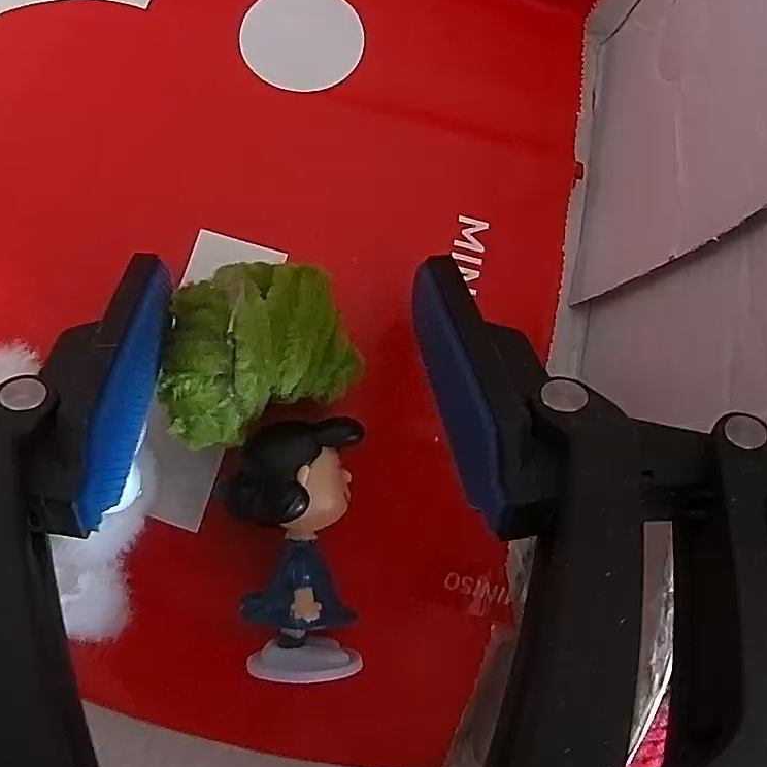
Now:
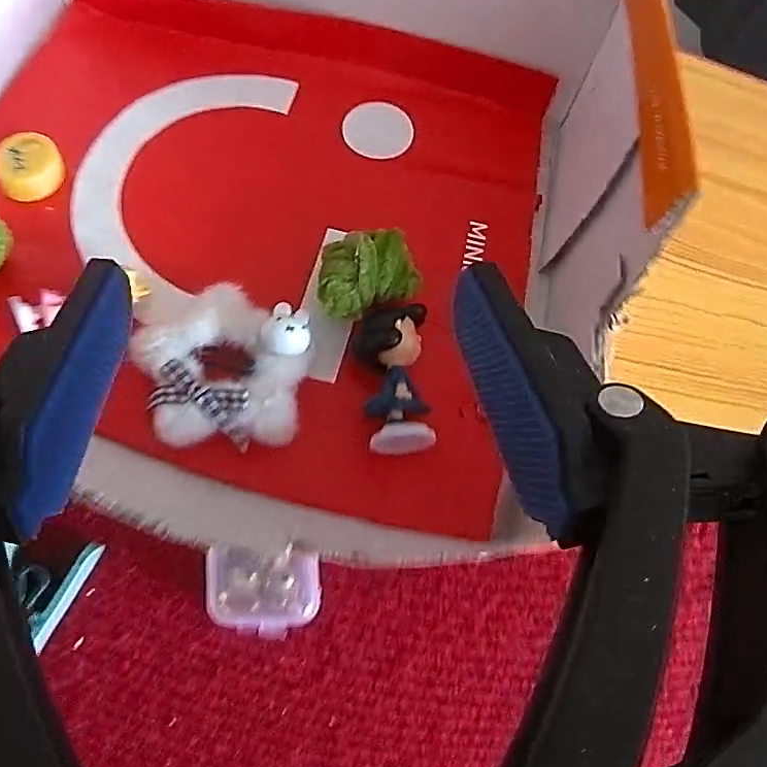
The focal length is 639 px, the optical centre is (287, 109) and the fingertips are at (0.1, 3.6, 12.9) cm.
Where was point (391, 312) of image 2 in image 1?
[297, 435]
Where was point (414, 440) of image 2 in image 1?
[324, 667]
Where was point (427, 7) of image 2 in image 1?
out of view
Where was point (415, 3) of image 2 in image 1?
out of view
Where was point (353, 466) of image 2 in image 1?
[223, 676]
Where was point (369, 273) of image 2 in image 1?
[256, 367]
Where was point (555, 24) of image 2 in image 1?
out of view
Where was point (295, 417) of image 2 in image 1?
[123, 603]
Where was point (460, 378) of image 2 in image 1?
[414, 539]
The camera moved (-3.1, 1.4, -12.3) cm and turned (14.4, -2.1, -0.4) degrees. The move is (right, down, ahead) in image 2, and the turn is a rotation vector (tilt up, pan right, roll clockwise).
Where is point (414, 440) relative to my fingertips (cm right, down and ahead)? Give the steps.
Same point in image 1: (324, 667)
Lens distortion: too large to triangulate
Depth: about 17.8 cm
Right of the camera: about 4.0 cm
Down from the camera: about 10.4 cm
Offset = (right, down, depth) - fingertips = (4.0, 10.4, 17.8) - (0.1, 3.6, 12.9) = (3.9, 6.8, 4.9) cm
If I closed now, would that point be between the fingertips? no
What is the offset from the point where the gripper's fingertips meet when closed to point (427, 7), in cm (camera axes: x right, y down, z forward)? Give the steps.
Same point in image 1: out of view, so can't triangulate
Depth: about 27.8 cm
Right of the camera: about 6.3 cm
Down from the camera: about -4.6 cm
Offset = (right, down, depth) - fingertips = (6.3, -4.6, 27.8) - (0.1, 3.6, 12.9) = (6.2, -8.2, 14.9) cm
If I closed now, would that point be between the fingertips? no
